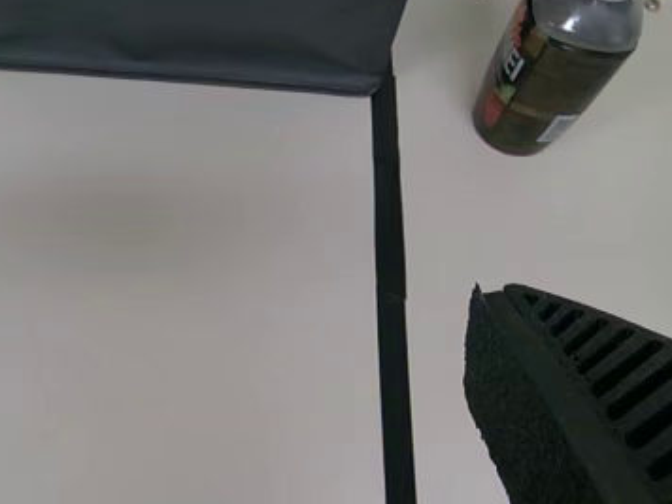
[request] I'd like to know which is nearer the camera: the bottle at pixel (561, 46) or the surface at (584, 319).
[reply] the surface at (584, 319)
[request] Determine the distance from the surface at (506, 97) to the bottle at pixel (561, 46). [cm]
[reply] 5.9 cm
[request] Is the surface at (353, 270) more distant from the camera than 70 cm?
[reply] no
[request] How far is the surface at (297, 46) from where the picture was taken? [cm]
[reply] 51.0 cm
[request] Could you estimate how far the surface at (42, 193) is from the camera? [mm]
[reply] 474 mm
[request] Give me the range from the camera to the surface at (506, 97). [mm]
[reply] 500 mm
